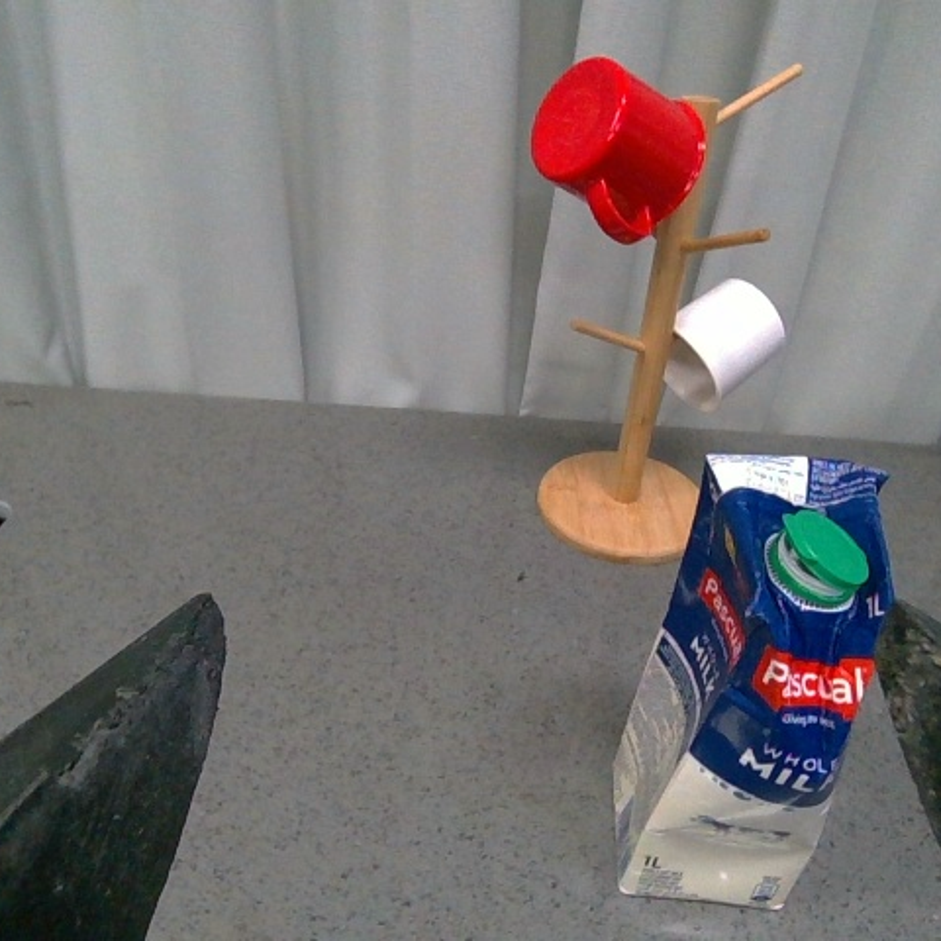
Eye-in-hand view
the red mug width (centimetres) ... 9.2
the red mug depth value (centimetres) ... 39.2
